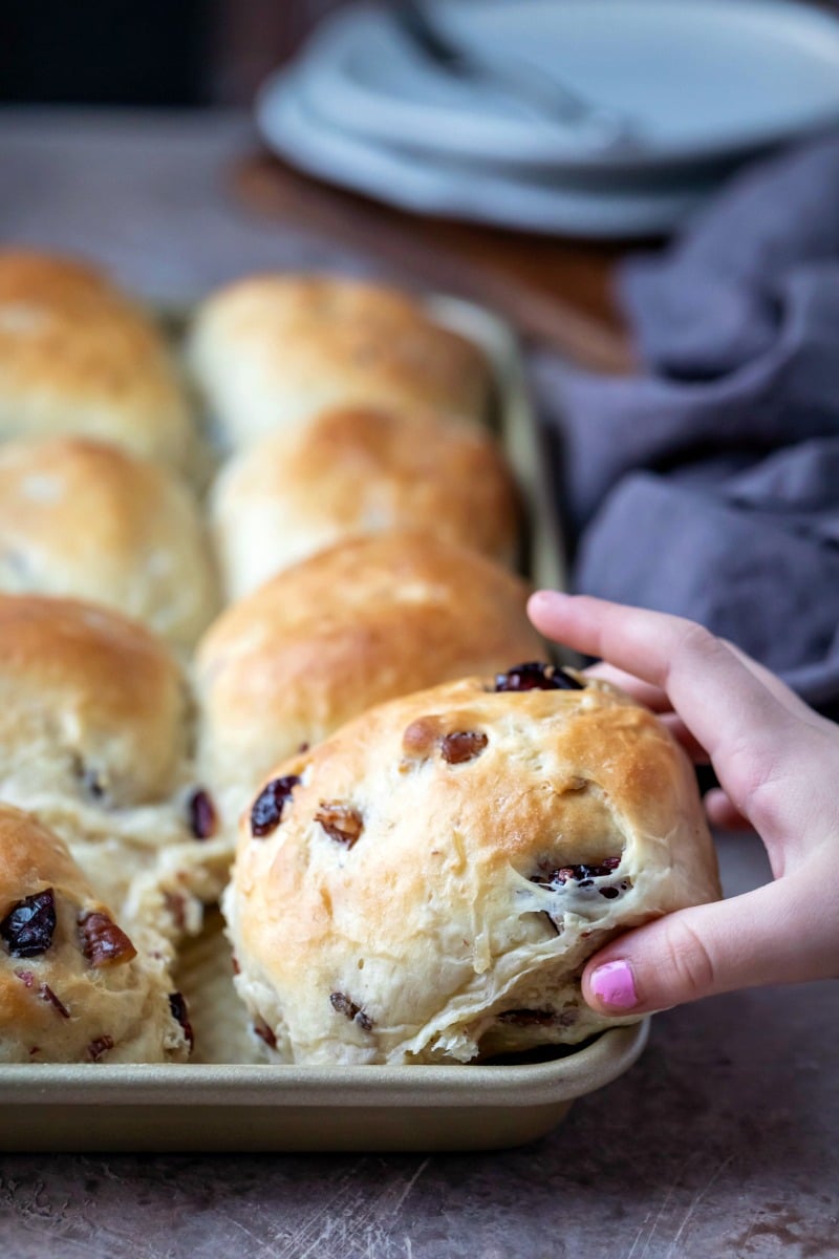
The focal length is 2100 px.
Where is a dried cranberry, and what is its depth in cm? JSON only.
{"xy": [536, 679], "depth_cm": 39.7}
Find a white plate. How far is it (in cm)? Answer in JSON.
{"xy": [465, 182], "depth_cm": 69.3}
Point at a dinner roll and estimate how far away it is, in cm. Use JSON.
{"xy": [458, 870], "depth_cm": 35.8}
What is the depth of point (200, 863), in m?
0.41
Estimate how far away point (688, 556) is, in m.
0.47
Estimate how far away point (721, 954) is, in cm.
34.5
